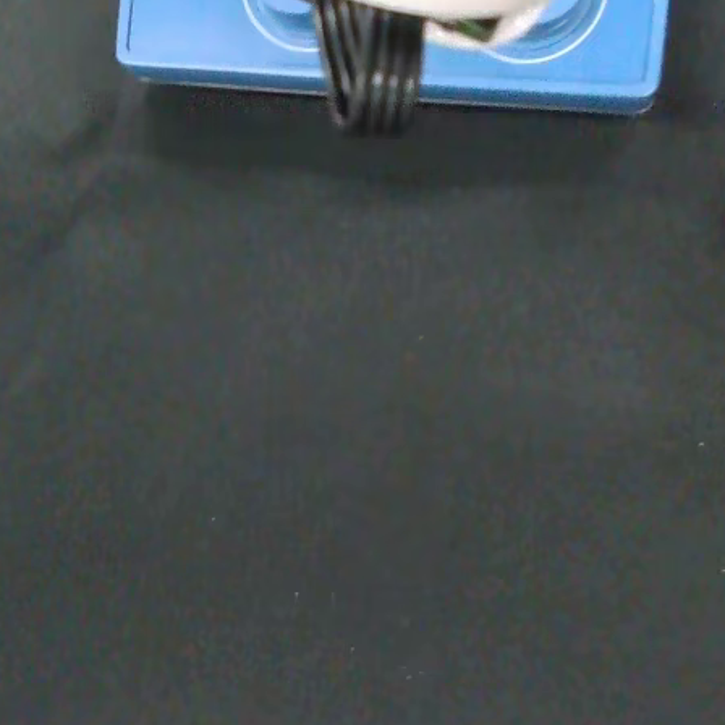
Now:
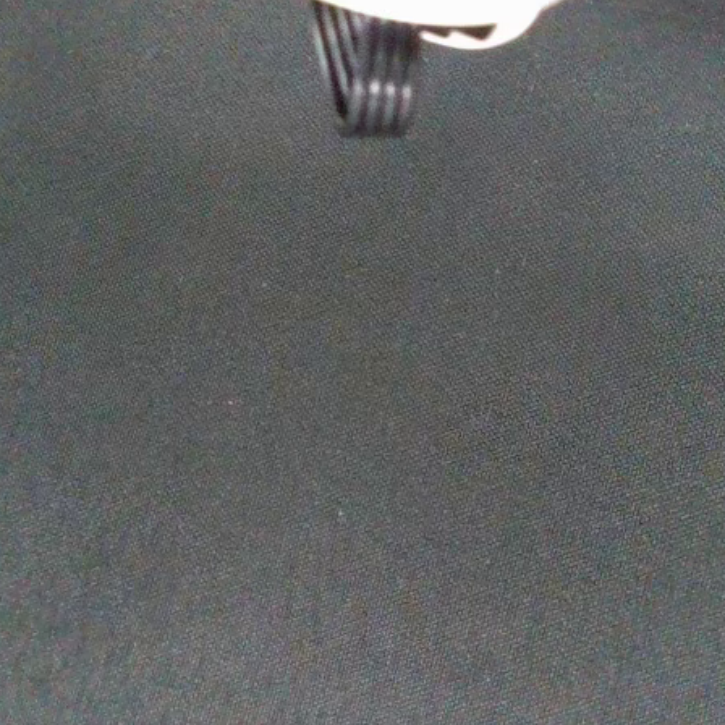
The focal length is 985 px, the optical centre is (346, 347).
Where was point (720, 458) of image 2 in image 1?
[567, 527]
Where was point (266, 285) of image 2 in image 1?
[233, 432]
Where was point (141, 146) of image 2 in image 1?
[144, 346]
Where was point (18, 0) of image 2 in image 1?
[60, 260]
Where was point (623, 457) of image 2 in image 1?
[497, 531]
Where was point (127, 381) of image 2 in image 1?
[133, 507]
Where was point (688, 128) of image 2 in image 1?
[519, 306]
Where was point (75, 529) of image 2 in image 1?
[94, 620]
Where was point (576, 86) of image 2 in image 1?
[441, 285]
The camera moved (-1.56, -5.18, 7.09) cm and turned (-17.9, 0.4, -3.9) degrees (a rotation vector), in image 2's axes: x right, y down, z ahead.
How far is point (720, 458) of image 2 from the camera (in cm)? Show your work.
Same point in image 1: (567, 527)
Lens distortion: small
Corrected for the turn = (567, 527) rotated by (17.9, -0.4, 3.9) degrees = (555, 231)
Disparity in y = 231 - 458 = -227 px
Pixels from centre = 231 - 347 = -116 px
Depth = (focal length * move down - pixels from centre * move ahead) / disparity = (985 * (-5.18) - (-116) * 7.09) / (-227) = (-5102.3 - (-822.44)) / (-227) = -4279.86 / (-227) = 18.9 cm
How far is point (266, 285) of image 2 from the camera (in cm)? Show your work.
Same point in image 1: (233, 432)
Lens distortion: small
Corrected for the turn = (233, 432) rotated by (17.9, -0.4, 3.9) degrees = (228, 112)
Disparity in y = 112 - 285 = -173 px
Pixels from centre = 112 - 347 = -235 px
Depth = (focal length * move down - pixels from centre * move ahead) / disparity = (985 * (-5.18) - (-235) * 7.09) / (-173) = (-5102.3 - (-1666.15)) / (-173) = -3436.15 / (-173) = 19.9 cm
